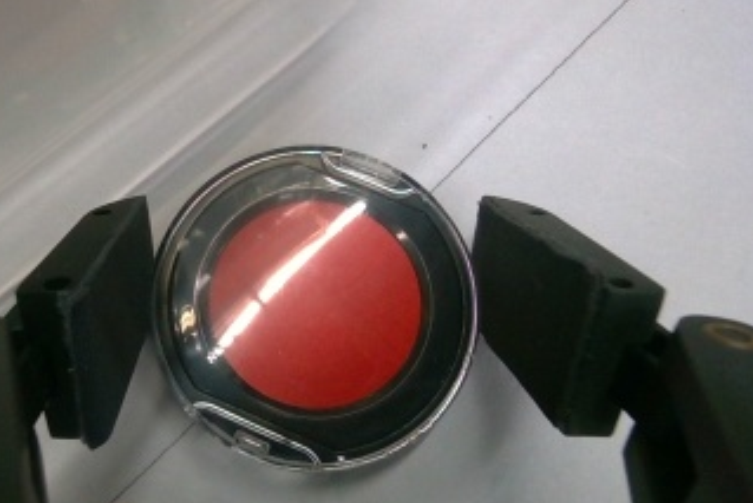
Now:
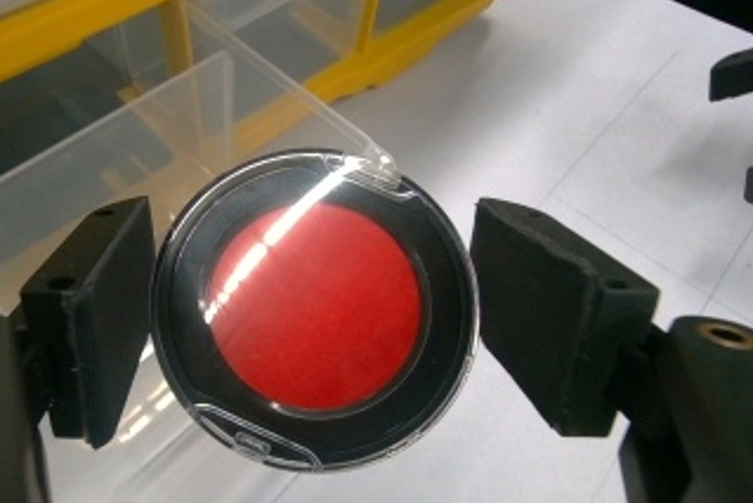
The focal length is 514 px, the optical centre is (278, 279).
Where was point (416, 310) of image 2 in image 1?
moved
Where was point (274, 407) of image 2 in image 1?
moved
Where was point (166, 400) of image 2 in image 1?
[9, 209]
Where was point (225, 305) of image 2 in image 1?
moved
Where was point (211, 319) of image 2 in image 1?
moved
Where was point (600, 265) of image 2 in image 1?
on the gripper
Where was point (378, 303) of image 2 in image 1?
moved
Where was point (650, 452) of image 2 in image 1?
on the gripper
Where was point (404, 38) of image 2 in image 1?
out of view
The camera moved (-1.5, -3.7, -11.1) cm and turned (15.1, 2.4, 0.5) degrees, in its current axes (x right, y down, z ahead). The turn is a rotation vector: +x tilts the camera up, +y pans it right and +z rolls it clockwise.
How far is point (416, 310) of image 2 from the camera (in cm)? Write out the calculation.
In image 1: it moved, so can't triangulate
Estimated depth ≈ 8.9 cm
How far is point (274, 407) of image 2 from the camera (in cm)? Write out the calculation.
In image 1: it moved, so can't triangulate
Estimated depth ≈ 8.5 cm
